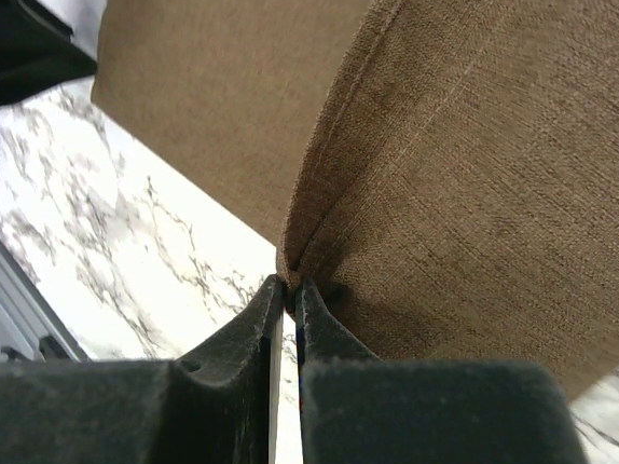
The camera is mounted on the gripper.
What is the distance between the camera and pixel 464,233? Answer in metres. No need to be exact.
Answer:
0.16 metres
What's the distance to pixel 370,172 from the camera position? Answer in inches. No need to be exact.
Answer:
7 inches
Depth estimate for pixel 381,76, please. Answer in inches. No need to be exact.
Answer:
6 inches
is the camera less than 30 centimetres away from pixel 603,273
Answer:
yep
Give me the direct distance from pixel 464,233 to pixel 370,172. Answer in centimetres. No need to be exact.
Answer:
4 centimetres
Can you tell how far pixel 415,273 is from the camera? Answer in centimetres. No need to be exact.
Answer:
17 centimetres
